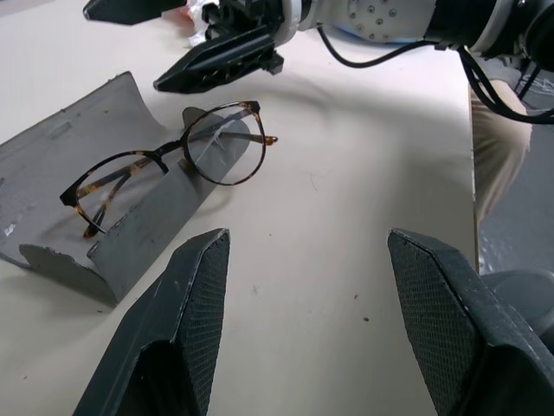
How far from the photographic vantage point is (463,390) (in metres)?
0.064

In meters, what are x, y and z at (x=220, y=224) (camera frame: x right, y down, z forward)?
(-0.036, 0.010, 0.218)

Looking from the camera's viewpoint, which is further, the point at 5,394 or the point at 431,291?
the point at 5,394

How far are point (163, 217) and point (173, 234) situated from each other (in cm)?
1.8

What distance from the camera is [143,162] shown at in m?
0.221

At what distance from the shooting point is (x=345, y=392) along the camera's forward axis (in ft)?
0.491

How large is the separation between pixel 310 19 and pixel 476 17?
12.3cm

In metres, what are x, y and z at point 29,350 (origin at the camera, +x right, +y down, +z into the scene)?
(-0.113, 0.065, 0.153)

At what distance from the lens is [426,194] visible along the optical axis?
250mm

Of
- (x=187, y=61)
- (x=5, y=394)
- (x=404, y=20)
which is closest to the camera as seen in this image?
(x=5, y=394)

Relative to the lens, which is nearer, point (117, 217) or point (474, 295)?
point (474, 295)

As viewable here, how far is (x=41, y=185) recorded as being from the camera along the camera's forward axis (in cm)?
20.6

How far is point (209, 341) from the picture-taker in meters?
0.077

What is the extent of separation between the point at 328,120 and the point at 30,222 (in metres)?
0.242

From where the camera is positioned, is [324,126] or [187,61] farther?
[324,126]

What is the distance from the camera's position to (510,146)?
82.6 centimetres

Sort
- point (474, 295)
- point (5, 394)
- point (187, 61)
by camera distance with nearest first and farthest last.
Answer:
point (474, 295) < point (5, 394) < point (187, 61)

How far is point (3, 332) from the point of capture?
158 millimetres

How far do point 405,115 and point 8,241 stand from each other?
330mm

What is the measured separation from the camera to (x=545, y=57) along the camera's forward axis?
0.791ft

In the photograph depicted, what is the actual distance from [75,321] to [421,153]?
10.70 inches

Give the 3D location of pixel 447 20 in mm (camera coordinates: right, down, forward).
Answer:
(128, -142, 253)

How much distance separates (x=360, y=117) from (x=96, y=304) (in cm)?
26.2
